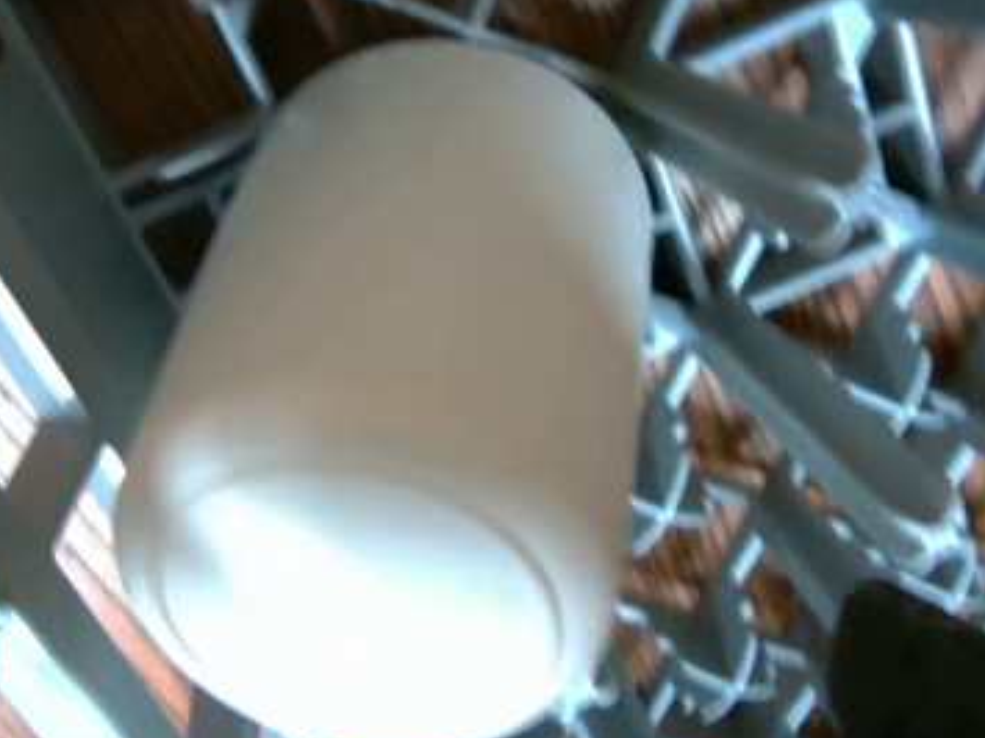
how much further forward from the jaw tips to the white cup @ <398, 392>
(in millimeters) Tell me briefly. Around 6mm to go.
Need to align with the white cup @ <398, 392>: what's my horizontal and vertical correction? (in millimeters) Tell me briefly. Approximately 1mm left and 24mm up.
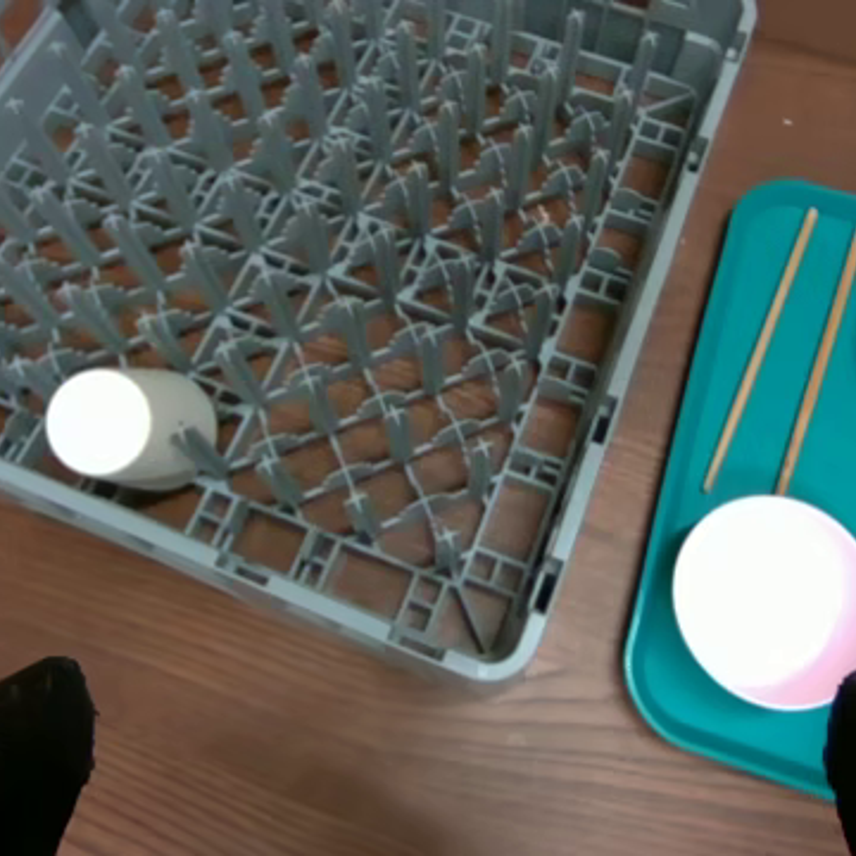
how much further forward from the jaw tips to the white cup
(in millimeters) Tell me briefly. Around 292mm to go.
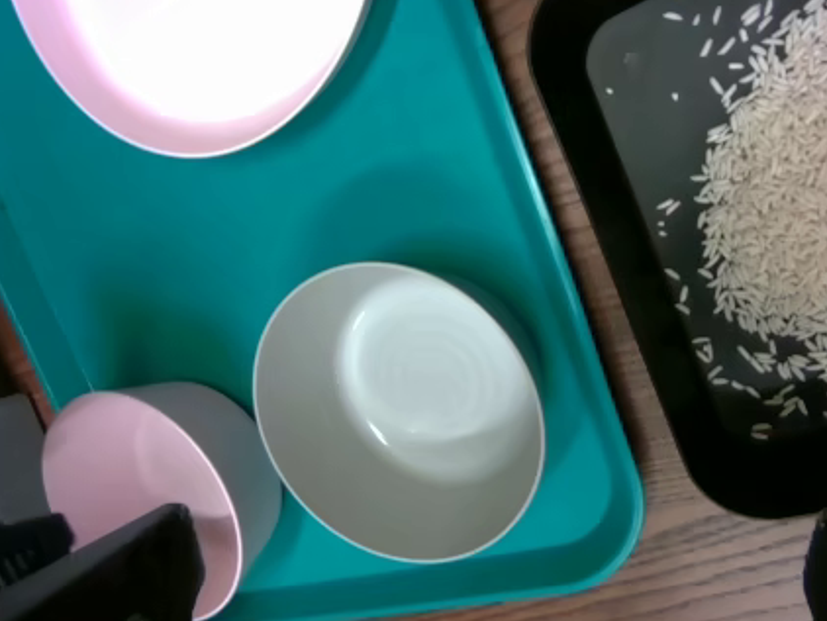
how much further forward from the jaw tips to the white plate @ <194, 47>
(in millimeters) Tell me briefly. Around 223mm to go.
